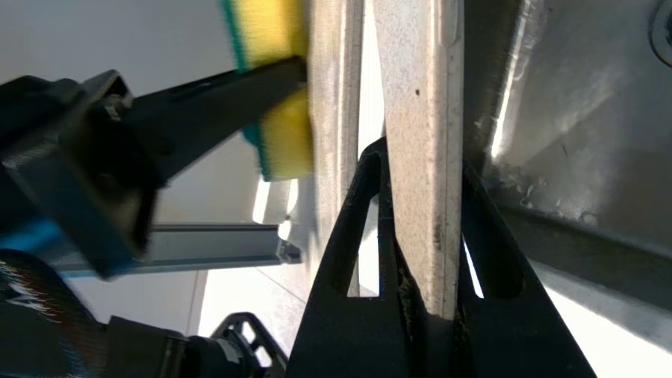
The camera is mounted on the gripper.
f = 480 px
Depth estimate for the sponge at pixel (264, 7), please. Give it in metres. 0.199 m
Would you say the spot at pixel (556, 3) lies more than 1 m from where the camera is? no
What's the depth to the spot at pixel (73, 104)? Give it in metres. 0.198 m
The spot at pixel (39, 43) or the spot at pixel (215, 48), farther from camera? the spot at pixel (215, 48)
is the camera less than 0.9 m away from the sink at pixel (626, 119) yes
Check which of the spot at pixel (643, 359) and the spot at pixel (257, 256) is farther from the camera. the spot at pixel (257, 256)
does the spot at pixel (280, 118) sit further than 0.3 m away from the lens no
